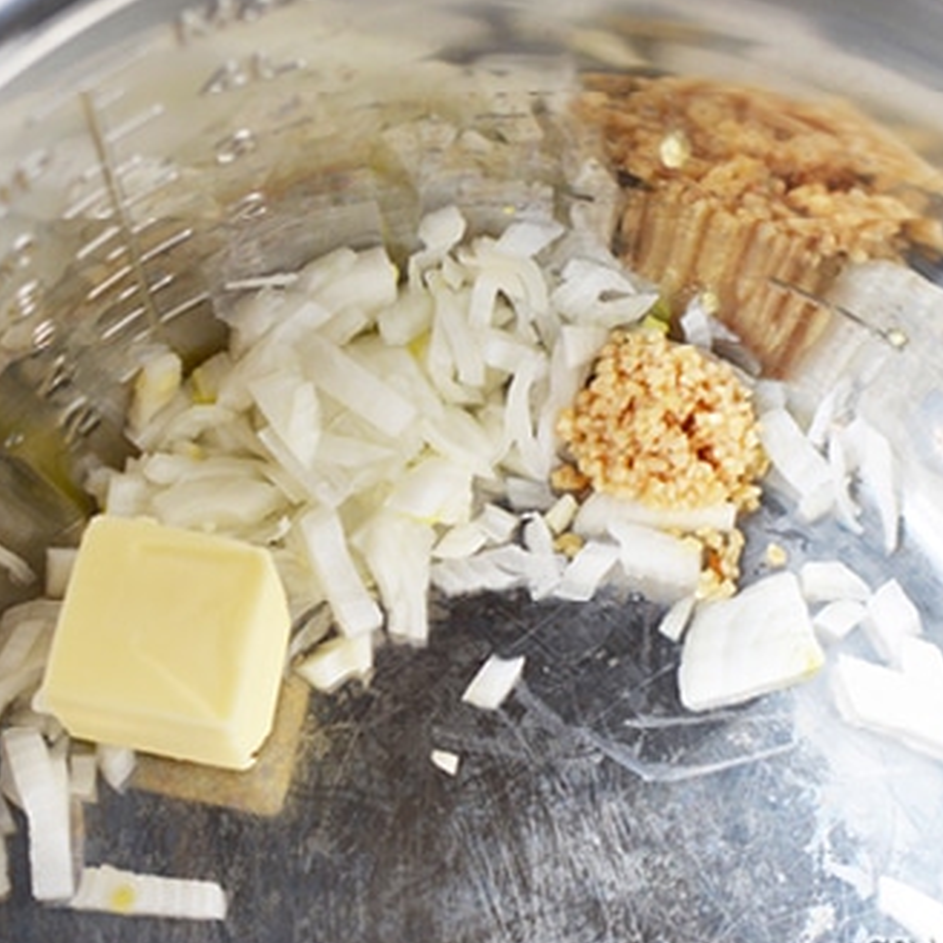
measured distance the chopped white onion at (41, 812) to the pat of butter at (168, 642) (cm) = 3.9
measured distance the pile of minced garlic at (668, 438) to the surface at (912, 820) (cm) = 7.2
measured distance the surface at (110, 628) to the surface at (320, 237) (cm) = 7.1
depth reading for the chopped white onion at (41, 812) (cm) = 42.9
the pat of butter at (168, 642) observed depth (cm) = 41.3
